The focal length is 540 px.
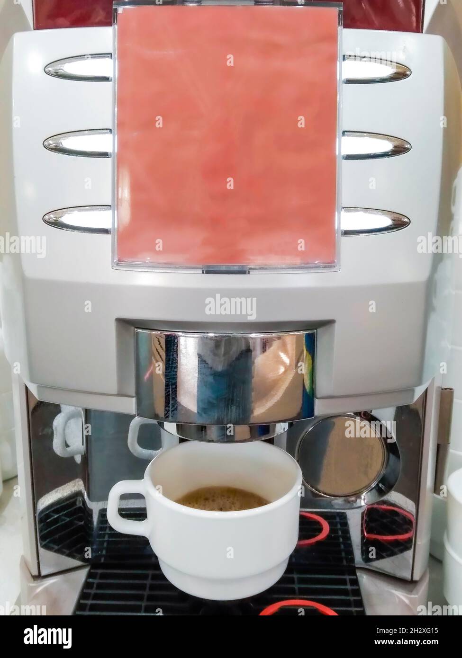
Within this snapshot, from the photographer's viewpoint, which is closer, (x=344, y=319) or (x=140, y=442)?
(x=344, y=319)

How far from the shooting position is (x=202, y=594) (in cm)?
36

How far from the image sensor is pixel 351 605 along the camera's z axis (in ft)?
1.28

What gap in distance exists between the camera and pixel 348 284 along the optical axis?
295 millimetres

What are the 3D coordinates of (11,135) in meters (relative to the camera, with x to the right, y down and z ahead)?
(-0.13, -0.11, 0.31)

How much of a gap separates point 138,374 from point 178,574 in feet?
0.49

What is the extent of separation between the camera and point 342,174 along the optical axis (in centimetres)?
30

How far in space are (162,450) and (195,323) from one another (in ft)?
0.52

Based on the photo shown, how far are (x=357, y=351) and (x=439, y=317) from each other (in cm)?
6

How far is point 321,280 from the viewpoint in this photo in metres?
0.29

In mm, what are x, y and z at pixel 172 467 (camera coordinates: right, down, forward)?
(-45, 107, 415)

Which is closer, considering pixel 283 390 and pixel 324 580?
pixel 283 390

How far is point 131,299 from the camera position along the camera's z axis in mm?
296

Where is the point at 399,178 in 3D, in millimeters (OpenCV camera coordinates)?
(94, -84, 301)

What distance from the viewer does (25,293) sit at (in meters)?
0.31

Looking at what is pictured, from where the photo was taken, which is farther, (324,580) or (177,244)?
(324,580)

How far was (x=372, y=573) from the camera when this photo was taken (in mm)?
439

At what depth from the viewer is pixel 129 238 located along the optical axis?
0.30m

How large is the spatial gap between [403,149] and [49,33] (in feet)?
0.70

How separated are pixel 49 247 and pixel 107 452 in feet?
0.67

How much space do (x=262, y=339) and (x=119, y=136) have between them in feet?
0.45
